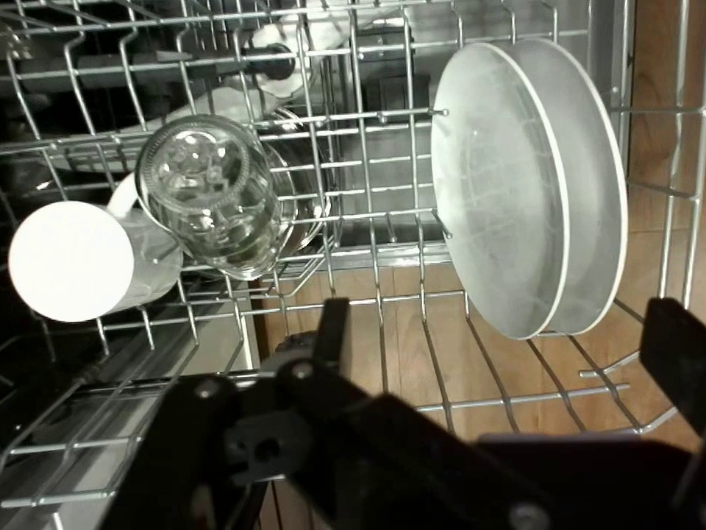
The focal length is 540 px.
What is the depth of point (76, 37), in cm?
43.6
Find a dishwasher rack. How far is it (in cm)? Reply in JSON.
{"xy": [31, 488], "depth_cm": 33.0}
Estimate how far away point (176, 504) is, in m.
0.079
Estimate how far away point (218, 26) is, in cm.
44.0
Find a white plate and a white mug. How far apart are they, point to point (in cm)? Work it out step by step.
White plate: pixel (498, 181), depth: about 36.7 cm
White mug: pixel (96, 260), depth: about 36.0 cm
Offset in the image plane: about 27.5 cm
Depth offset = 36.7 - 36.0 = 0.7 cm
Distance = sqrt(offset in the image plane^2 + depth offset^2) = sqrt(27.5^2 + 0.7^2) = 27.5 cm
